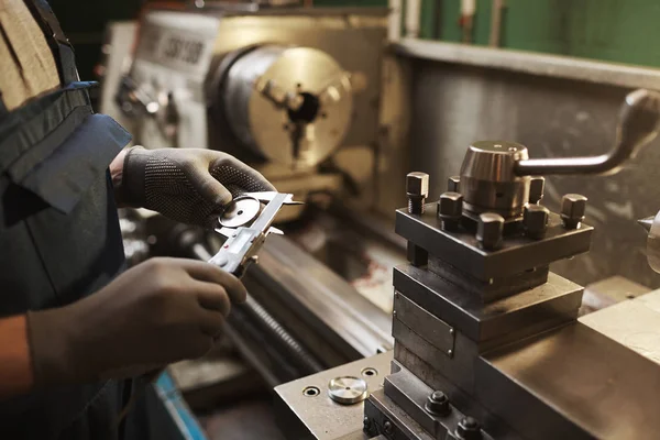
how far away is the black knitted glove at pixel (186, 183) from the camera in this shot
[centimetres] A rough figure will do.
111 cm

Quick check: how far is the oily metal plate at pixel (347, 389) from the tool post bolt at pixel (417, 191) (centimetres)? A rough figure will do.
24 cm

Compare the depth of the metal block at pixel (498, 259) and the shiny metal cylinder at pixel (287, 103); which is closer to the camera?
The metal block

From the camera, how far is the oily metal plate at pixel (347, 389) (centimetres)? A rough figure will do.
101 cm

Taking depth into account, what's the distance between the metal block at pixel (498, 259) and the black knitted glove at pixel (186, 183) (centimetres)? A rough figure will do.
43 cm

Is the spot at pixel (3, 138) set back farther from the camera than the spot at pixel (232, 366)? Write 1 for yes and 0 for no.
0

